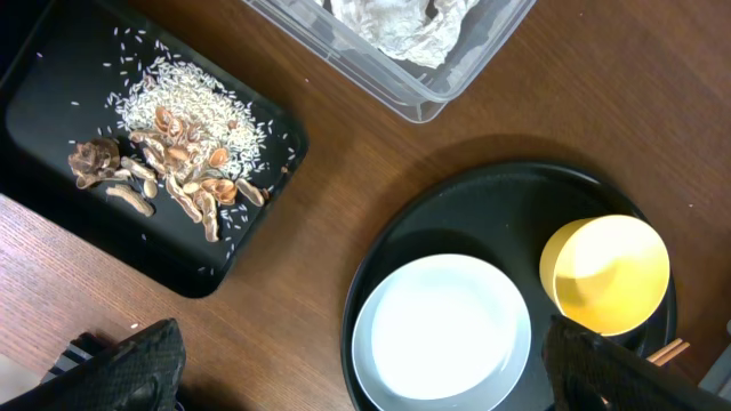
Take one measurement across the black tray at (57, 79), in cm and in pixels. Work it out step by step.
Physical span ≈ 19.5 cm
Edges: (74, 232), (193, 51)
Apparent span = sqrt((193 - 74)^2 + (232 - 51)^2) = 217 px
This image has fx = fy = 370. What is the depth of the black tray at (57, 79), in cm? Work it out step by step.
Distance = focal length * physical span / apparent span = 370 * 19.5 / 217 = 33.2 cm
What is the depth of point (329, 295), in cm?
37.8
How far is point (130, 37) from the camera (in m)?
0.328
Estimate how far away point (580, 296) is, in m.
0.397
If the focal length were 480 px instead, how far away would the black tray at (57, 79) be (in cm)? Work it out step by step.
Distance = focal length * physical span / apparent span = 480 * 19.5 / 217 = 43.1 cm
